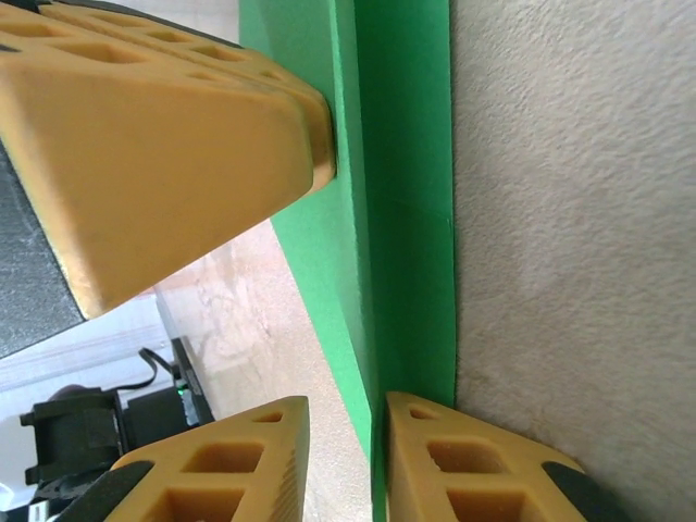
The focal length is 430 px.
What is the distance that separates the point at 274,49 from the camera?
0.106 metres

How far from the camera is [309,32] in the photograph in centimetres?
9.2

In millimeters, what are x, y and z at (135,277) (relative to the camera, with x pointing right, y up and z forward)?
(-30, -3, 60)

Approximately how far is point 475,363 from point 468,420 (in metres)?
0.010

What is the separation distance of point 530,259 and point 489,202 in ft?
0.036

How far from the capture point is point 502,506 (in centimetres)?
6.0

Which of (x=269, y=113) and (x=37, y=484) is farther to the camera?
(x=37, y=484)

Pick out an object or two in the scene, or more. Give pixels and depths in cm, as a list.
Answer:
- paper [402, 163]: 7.8 cm

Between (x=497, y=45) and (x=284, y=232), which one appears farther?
(x=284, y=232)

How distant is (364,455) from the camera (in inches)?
4.96

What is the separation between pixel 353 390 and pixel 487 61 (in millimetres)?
90

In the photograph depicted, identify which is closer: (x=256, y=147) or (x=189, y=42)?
(x=256, y=147)

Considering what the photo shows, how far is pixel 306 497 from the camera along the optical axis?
18.8 centimetres

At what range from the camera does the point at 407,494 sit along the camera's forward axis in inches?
2.49

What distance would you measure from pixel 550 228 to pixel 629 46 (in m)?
0.023

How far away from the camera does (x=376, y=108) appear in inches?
3.16

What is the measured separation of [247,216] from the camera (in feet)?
0.217

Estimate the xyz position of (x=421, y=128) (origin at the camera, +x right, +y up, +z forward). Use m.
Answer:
(0.013, 0.022, 0.074)
